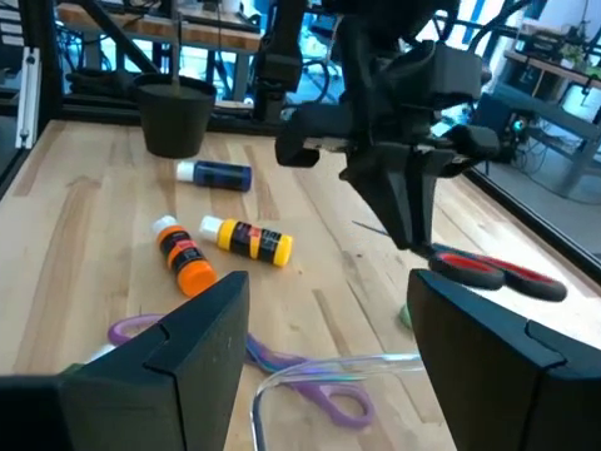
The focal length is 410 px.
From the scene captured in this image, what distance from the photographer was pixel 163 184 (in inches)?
21.36

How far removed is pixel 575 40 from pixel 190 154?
3832 millimetres

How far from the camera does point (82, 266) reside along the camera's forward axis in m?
0.388

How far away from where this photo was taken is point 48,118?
0.630 meters

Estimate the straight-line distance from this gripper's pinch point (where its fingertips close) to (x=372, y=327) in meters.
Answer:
0.302

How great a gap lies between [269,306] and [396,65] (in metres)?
0.237

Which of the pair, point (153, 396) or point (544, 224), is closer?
point (153, 396)

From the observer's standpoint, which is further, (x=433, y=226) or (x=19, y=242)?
(x=433, y=226)

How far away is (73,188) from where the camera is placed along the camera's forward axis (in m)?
0.493

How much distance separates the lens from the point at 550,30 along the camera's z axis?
11.348ft

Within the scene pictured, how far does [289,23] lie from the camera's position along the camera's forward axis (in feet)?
2.070

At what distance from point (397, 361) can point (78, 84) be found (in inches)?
27.74

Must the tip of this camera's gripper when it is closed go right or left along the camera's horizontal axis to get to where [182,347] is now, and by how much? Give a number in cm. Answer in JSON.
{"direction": "left", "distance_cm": 3.0}

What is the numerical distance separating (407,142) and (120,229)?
0.313 m

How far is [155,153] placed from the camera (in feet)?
1.988

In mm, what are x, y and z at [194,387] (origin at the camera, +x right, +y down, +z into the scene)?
(-17, 26, 66)

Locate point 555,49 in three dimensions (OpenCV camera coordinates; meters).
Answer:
(2.087, -1.441, 3.319)

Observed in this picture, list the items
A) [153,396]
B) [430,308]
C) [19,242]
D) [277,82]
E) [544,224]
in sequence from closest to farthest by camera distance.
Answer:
[153,396]
[430,308]
[19,242]
[544,224]
[277,82]

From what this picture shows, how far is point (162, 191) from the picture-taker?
527mm

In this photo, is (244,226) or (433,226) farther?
(433,226)

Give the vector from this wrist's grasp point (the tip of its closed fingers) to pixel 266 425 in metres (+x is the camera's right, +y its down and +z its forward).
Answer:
(-0.035, 0.124, 0.183)

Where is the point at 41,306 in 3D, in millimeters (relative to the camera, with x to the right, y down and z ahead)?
(-215, 67, 339)

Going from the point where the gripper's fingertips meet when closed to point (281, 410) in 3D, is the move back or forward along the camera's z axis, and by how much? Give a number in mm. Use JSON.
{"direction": "forward", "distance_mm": 195}

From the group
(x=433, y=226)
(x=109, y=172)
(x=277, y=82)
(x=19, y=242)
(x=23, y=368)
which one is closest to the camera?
(x=23, y=368)

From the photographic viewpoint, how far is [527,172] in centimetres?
349.7

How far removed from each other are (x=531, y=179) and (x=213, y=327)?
3835 mm

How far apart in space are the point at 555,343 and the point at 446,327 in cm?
2.6
